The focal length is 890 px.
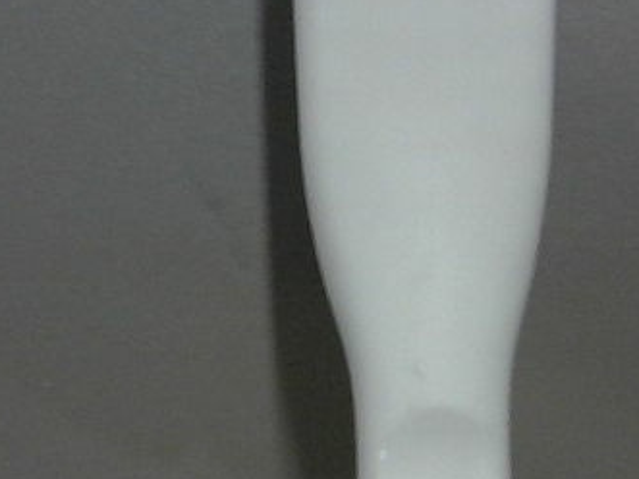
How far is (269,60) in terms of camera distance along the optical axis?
204mm

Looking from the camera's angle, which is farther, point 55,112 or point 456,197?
point 55,112

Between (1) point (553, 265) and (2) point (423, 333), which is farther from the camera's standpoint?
(1) point (553, 265)

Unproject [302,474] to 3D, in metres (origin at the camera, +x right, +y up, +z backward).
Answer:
(-0.004, -0.055, -0.208)

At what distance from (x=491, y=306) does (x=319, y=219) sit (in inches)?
1.15

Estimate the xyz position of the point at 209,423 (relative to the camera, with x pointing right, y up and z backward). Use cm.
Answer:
(-2.5, -4.3, -20.8)

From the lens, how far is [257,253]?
8.11 inches

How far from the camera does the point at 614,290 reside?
205mm

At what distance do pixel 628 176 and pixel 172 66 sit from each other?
0.108m

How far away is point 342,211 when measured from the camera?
135mm

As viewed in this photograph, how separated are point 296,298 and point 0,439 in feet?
0.248

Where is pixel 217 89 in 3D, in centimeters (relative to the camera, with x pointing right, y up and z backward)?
(-2.3, 3.4, -20.4)

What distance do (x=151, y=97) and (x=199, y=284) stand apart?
0.044 meters

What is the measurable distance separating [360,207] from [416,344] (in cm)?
2.2

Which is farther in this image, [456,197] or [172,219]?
[172,219]

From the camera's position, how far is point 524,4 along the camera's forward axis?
0.133 m

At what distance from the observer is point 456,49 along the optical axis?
0.429 ft

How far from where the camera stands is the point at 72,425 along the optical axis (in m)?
0.209

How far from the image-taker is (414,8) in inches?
5.15

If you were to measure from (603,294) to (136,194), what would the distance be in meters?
0.110

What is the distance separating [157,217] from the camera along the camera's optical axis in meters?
0.206
